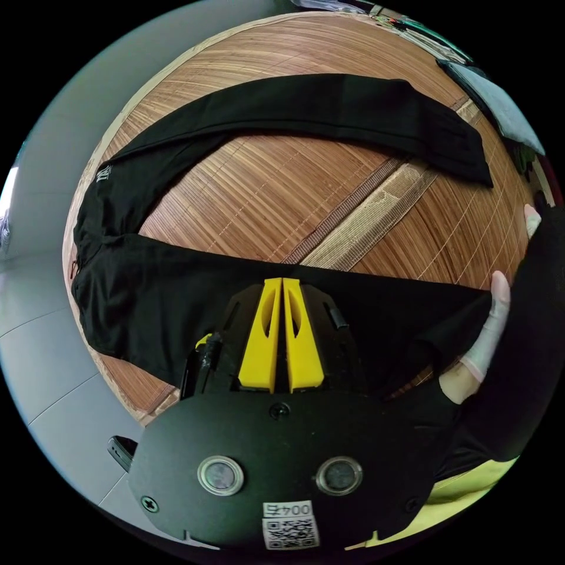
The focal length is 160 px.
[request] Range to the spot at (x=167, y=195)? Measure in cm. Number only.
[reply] 19.4
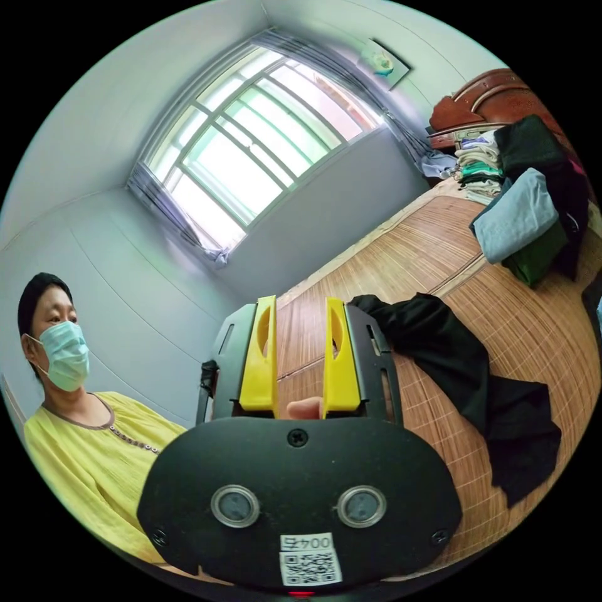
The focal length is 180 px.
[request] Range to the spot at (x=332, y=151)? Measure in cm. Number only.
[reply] 154.0
